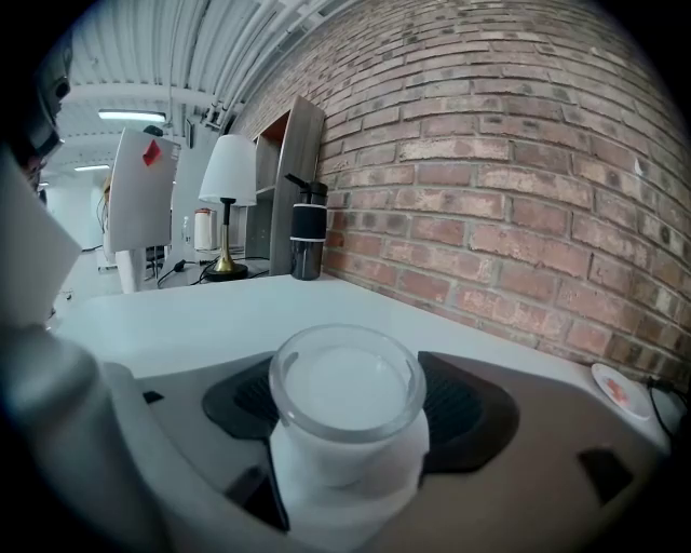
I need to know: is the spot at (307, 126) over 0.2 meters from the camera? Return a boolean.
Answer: True
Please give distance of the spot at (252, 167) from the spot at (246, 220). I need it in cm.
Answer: 28.0
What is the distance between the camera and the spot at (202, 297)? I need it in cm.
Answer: 24.4
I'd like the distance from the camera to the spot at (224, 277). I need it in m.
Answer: 0.369
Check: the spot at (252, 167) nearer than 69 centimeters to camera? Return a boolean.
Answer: True
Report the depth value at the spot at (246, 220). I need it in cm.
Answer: 57.8
